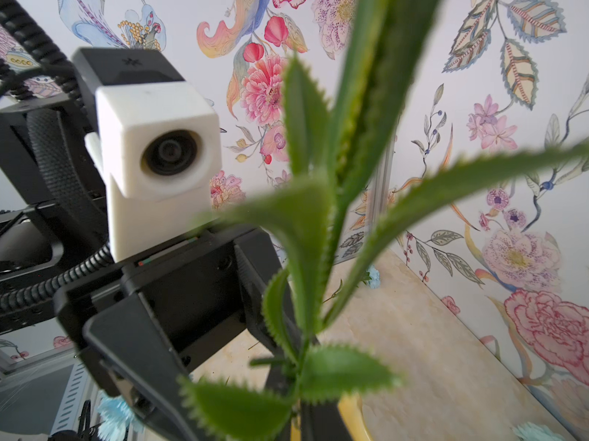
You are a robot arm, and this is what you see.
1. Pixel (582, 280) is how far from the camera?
36 cm.
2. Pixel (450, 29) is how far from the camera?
43 cm.
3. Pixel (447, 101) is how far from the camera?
48 cm.
